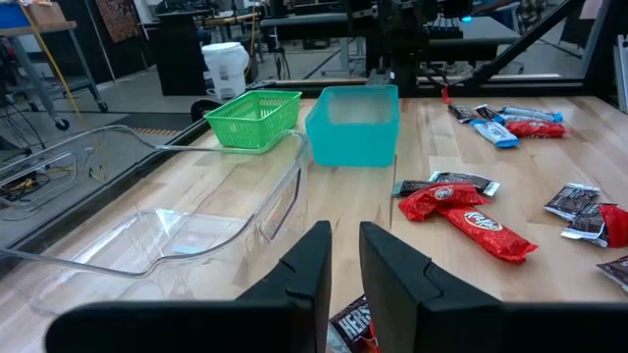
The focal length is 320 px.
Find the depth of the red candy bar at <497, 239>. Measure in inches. 10.8in.
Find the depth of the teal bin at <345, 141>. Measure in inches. 16.5in.
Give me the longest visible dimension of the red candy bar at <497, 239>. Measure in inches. It's 3.2in long.
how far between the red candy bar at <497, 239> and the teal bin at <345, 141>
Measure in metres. About 0.214m apart.
